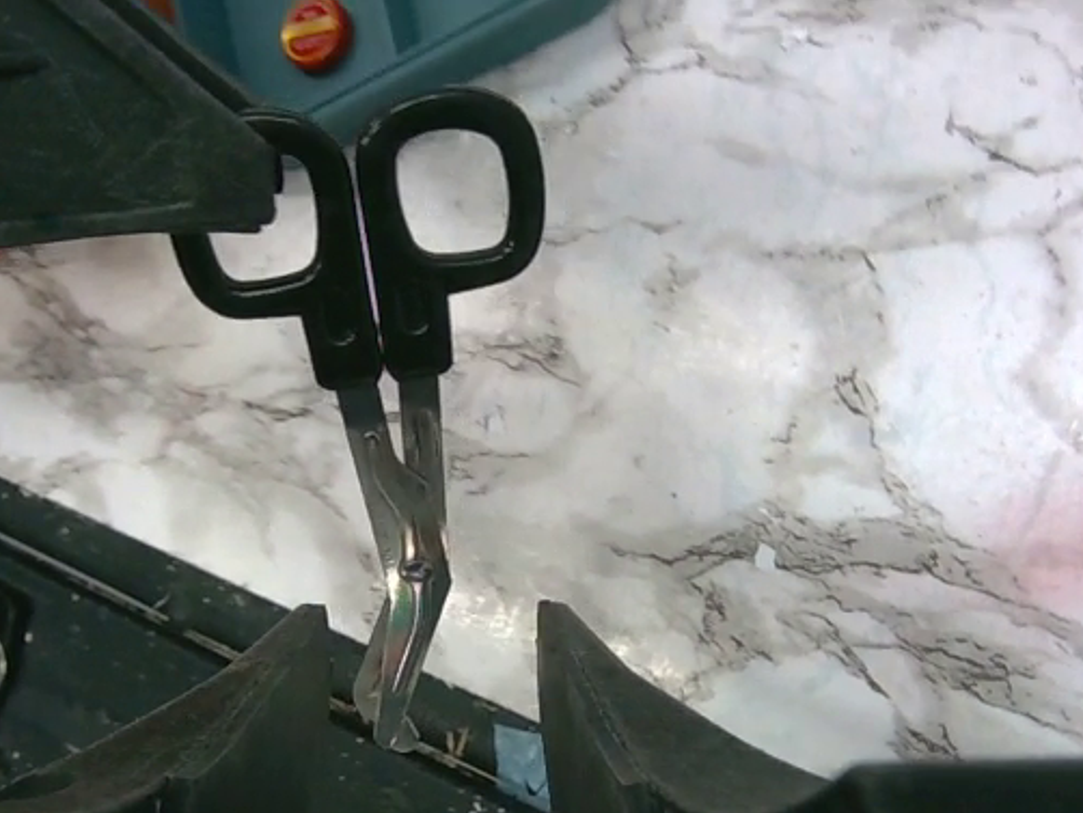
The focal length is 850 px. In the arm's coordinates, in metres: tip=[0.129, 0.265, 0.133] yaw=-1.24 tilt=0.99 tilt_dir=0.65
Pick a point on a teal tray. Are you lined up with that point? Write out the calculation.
Teal tray: at (404, 44)
Where the gripper would land if it went straight down: (620, 593)
Offset right in the image ≈ -0.062 m
Offset up in the image ≈ 0.178 m
Image right, in the arm's axes = (cos(yaw), sin(yaw)) = (cos(-1.24), sin(-1.24)) = (0.325, -0.946)
Image up, in the arm's axes = (-sin(yaw), cos(yaw)) = (0.946, 0.325)
Move = offset right × image right + offset up × image up = -0.062 × (0.325, -0.946) + 0.178 × (0.946, 0.325) = (0.148, 0.117) m
New position = tip + move = (0.129, 0.265) + (0.148, 0.117) = (0.277, 0.382) m
Length of the move = √(0.148² + 0.117²) = 0.189 m
Lined up (within 0.02 m)? 0.189 ≥ 0.02, so no
